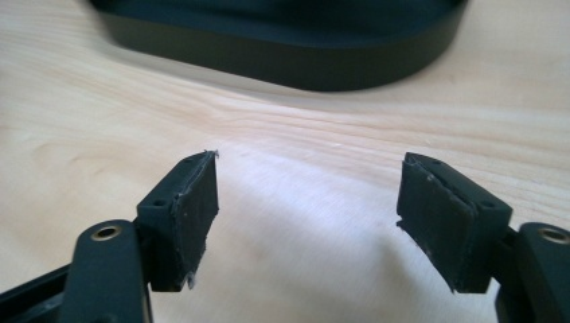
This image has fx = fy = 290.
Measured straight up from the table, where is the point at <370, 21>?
about 0.0 inches
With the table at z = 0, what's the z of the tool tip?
about 0.7 inches
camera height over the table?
about 4.5 inches
